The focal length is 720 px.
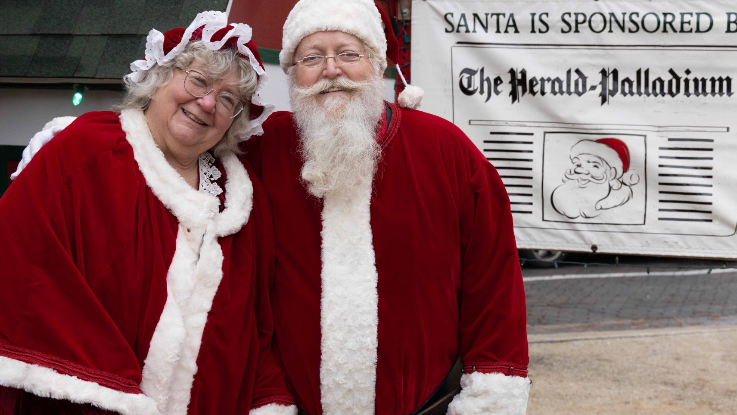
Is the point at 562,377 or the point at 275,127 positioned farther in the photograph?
the point at 562,377

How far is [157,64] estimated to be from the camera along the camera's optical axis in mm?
2090

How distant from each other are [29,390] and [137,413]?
26 centimetres

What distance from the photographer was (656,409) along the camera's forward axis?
452 cm

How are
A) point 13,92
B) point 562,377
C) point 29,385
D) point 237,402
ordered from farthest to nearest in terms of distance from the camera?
point 562,377 → point 13,92 → point 237,402 → point 29,385

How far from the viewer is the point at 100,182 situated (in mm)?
1884

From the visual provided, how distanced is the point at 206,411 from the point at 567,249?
267cm

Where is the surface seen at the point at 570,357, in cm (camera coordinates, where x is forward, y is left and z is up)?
(556, -155, -115)

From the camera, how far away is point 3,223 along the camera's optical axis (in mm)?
1774

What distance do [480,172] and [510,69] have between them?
198 centimetres

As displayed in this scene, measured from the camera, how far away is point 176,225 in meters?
2.03

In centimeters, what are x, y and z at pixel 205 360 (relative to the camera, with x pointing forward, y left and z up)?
(201, 46, -43)

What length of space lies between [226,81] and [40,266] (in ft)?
2.39

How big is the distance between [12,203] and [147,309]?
1.40 feet

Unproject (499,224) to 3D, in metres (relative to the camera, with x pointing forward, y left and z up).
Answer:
(2.27, -0.41, -0.05)

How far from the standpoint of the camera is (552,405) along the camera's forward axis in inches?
182

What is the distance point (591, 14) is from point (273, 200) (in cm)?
251

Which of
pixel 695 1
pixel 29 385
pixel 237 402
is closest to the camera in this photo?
pixel 29 385

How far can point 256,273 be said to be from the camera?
220 centimetres

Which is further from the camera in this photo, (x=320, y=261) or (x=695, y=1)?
(x=695, y=1)

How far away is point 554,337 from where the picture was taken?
20.2 ft

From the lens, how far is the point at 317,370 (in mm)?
2201
